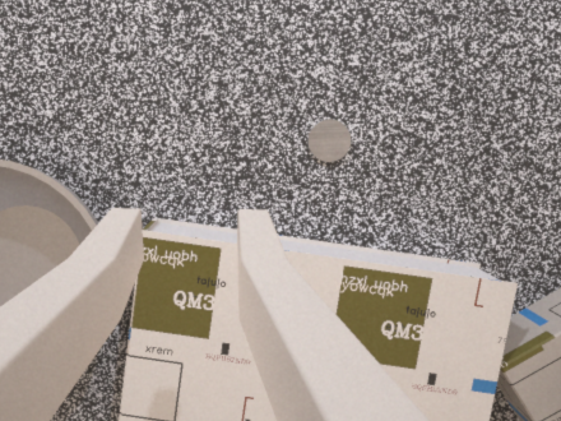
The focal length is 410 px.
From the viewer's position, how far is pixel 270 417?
198 millimetres

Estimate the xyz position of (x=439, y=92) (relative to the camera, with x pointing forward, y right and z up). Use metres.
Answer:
(0.208, 0.078, 0.059)

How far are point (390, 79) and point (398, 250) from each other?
0.283 ft

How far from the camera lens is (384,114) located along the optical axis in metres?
0.208

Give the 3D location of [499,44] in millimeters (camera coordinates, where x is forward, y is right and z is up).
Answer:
(207, 105, 82)

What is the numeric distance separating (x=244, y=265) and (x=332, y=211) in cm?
13.4

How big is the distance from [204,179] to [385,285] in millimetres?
98

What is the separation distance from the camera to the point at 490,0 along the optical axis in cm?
20.3

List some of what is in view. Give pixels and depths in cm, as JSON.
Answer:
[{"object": "coin", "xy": [329, 140], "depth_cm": 20.5}]

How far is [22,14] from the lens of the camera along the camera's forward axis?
0.596 feet

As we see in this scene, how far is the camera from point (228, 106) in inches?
7.86

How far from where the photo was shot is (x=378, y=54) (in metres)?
0.202

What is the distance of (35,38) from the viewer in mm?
184

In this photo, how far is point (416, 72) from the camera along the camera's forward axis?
8.09 inches
